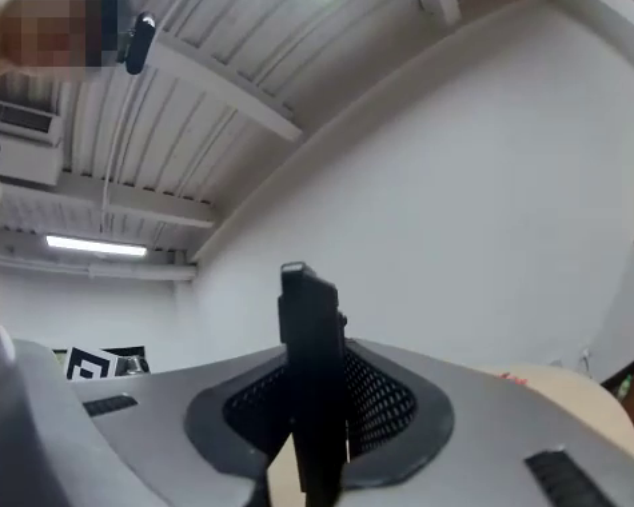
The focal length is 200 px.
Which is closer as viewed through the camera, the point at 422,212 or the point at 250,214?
the point at 422,212

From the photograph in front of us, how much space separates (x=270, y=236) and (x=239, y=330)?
3.914 feet

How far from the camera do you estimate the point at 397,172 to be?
1267mm

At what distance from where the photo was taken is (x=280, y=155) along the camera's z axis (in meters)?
1.78

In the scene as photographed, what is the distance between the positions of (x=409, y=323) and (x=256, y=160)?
82.02 inches

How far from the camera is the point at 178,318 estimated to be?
308.0 centimetres

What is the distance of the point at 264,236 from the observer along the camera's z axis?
80.13 inches

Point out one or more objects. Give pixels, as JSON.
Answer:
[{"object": "board", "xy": [311, 396]}]

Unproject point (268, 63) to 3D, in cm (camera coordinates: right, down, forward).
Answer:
(-40.4, -149.3, 117.7)

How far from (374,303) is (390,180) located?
2.837 ft

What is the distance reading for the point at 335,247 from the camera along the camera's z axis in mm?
1544

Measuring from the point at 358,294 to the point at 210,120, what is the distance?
6.300 ft

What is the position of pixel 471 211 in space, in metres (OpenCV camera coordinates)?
(0.917, -0.232, 0.990)

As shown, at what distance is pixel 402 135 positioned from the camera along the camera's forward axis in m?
1.23

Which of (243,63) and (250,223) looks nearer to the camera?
(243,63)

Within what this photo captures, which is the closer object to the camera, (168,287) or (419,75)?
(419,75)

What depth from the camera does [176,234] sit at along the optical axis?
2.79 metres

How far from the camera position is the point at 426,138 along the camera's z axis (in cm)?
113.4
